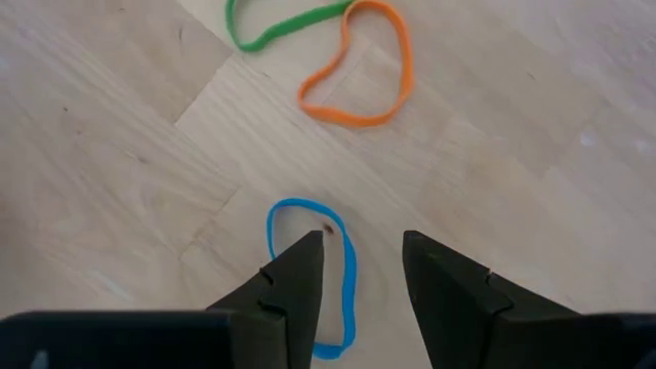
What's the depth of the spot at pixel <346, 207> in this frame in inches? around 6.2 in
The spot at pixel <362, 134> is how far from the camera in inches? around 6.2 in
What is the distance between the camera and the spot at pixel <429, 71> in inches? around 6.2 in
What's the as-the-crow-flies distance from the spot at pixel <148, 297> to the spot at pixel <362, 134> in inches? around 5.2 in
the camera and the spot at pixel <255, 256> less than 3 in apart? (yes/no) no
